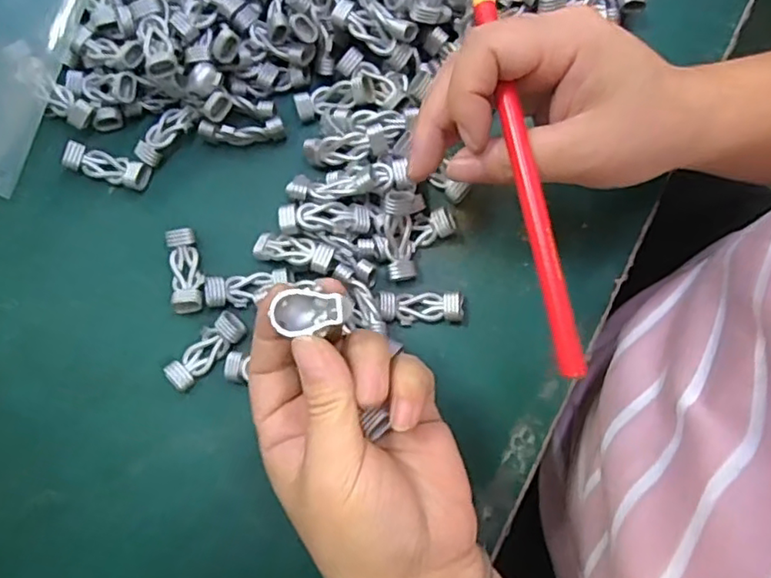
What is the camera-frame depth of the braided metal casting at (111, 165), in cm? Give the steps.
Opposite edges: (62, 153), (149, 180)
True span across the line of sight ≈ 4.9 cm
Span in the image = √((149 − 62)² + (180 − 153)²) = 91 px
Focal length ≈ 610 px
Depth = focal length × true span / span in the image = 610 × 4.9 / 91 = 32.8 cm
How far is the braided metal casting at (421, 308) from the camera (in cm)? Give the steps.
Opposite edges: (378, 308), (463, 308)
True span across the line of sight ≈ 4.4 cm
Span in the image = 463 − 378 = 85 px
Depth = focal length × true span / span in the image = 610 × 4.4 / 85 = 31.6 cm
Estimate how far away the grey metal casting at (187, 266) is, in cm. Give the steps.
Opposite edges: (181, 228), (189, 314)
True span across the line of sight ≈ 4.5 cm
Span in the image = √((189 − 181)² + (314 − 228)²) = 86 px
Depth = focal length × true span / span in the image = 610 × 4.5 / 86 = 31.9 cm
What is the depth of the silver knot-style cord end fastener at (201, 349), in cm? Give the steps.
Opposite edges: (172, 385), (240, 319)
True span across the line of sight ≈ 4.8 cm
Span in the image = √((240 − 172)² + (385 − 319)²) = 95 px
Depth = focal length × true span / span in the image = 610 × 4.8 / 95 = 30.8 cm
